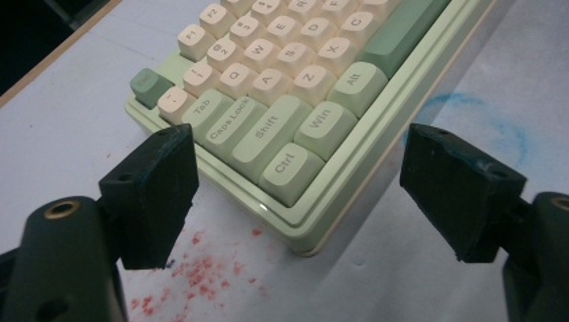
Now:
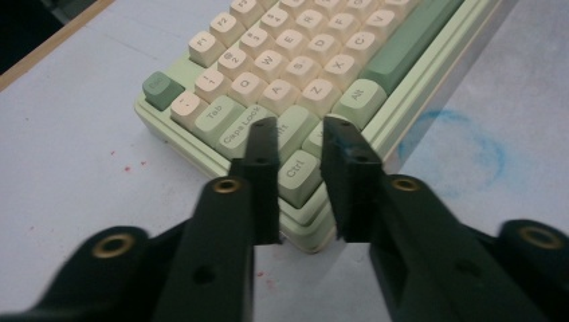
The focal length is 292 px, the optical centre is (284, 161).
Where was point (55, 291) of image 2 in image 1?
on the gripper
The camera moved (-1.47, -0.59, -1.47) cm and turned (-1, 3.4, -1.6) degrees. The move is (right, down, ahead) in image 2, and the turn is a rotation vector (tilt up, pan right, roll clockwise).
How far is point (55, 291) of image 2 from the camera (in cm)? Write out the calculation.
In image 1: it moves with the camera, so can't triangulate
Estimated depth ≈ 5.0 cm
